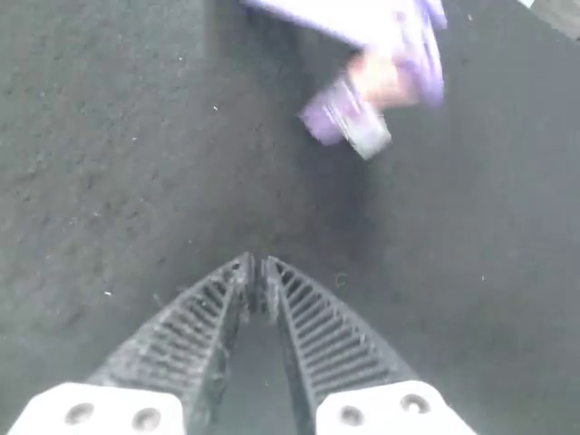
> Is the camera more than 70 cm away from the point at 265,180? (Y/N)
N
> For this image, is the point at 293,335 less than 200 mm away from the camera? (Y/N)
Y
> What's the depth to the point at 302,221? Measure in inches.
Close to 10.9 in.
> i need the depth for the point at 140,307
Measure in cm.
The point at 140,307 sits about 25.8 cm away.
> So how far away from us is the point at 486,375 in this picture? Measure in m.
0.266 m, roughly.
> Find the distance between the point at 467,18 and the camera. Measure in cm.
I'd say 31.5 cm.
